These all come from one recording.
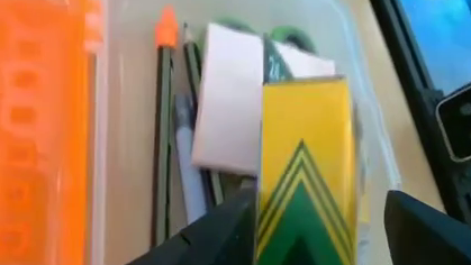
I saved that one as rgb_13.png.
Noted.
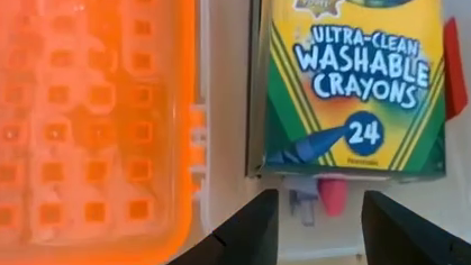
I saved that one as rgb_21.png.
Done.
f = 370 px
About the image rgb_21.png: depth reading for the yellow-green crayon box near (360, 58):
5.2 inches.
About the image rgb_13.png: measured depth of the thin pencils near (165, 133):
6.8 inches.
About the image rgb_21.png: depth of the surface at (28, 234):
6.2 inches.
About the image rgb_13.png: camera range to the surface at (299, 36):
8.8 inches.
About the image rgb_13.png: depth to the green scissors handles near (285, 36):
8.6 inches.
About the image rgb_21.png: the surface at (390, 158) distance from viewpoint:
5.0 inches.
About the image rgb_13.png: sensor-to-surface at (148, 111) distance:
7.1 inches.
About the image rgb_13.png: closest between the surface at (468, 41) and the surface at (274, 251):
The surface at (274, 251).
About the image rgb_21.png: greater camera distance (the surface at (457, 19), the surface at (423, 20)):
The surface at (457, 19).
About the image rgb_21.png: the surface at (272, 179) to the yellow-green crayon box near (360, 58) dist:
2.5 inches.
